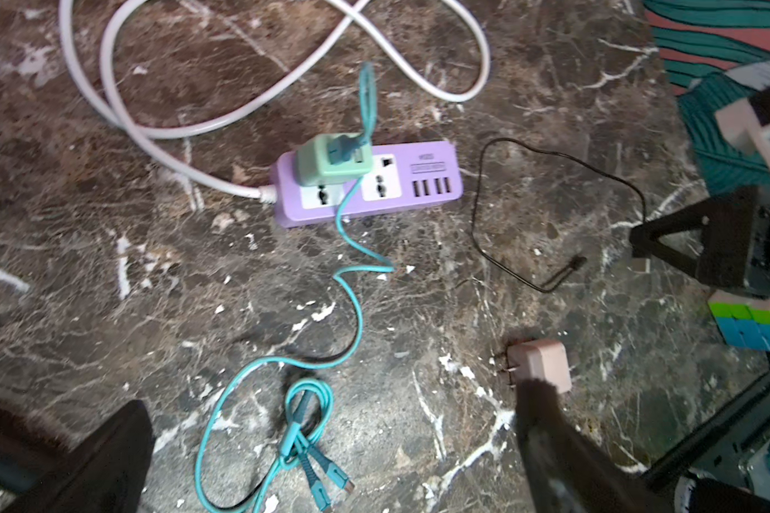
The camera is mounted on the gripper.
tool tip to the purple power strip @ (414, 178), distance please
Give it in cm.
23.5 cm
